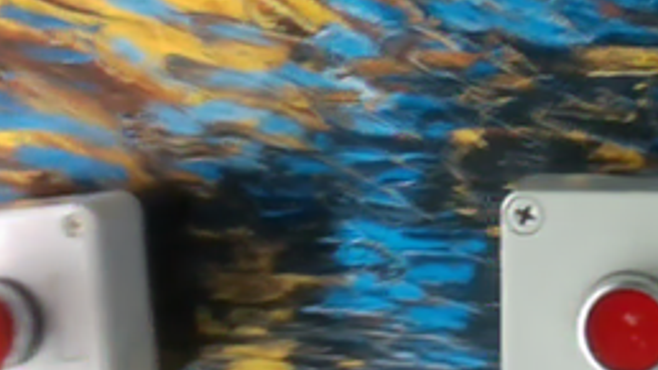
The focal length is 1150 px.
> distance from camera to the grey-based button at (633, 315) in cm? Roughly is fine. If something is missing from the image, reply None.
31cm
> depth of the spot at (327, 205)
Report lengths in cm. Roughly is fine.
43cm
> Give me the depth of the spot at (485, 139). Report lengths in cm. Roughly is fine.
41cm
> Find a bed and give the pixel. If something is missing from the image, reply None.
None
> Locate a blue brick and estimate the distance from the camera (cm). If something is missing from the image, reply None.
None
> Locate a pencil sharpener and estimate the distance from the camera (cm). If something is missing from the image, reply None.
None
